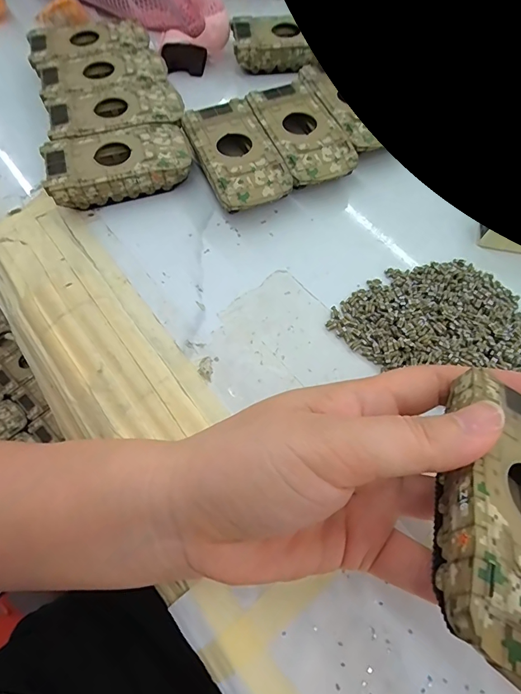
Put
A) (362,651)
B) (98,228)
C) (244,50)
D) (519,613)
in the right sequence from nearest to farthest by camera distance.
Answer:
(519,613)
(362,651)
(98,228)
(244,50)

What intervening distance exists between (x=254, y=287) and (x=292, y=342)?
0.045 m

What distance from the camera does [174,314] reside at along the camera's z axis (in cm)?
24.8

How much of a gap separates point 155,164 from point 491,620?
287 mm

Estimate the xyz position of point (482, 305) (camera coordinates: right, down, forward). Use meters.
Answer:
(0.133, -0.025, 0.243)

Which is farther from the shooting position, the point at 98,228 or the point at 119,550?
the point at 98,228

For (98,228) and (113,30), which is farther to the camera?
(113,30)

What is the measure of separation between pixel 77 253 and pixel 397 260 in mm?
209

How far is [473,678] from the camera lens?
0.548 feet

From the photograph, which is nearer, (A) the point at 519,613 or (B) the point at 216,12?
(A) the point at 519,613

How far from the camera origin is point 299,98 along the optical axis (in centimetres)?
30.2

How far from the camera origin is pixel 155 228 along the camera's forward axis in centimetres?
27.8

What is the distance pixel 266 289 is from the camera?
25.6 centimetres

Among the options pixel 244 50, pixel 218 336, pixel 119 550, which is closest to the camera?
pixel 119 550

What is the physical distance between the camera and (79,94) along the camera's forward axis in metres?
0.309

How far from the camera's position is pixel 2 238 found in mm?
275

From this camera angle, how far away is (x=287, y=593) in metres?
0.179

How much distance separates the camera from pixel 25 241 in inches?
10.83

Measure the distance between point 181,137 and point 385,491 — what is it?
267mm

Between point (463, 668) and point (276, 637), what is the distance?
79 millimetres

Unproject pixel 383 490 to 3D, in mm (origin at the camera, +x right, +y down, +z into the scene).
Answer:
(50, 58, 164)

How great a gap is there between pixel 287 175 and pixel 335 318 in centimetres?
10.5

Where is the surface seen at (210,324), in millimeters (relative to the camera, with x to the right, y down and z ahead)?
(-30, -14, 244)
